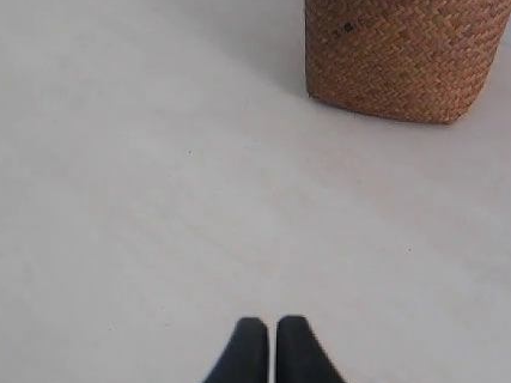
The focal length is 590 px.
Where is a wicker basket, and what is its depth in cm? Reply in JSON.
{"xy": [412, 20], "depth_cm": 49.1}
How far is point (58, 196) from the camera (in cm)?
50.9
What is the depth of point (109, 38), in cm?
69.9
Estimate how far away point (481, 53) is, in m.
0.528
